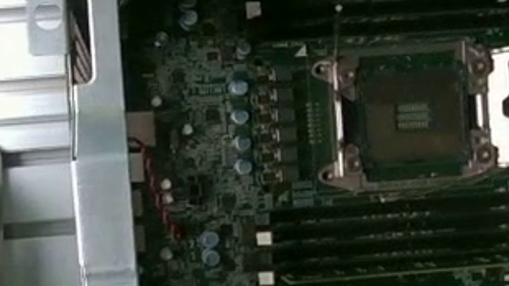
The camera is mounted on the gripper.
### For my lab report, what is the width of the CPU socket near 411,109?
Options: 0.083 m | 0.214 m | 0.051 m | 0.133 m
0.083 m

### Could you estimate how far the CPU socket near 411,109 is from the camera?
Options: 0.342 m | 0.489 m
0.342 m

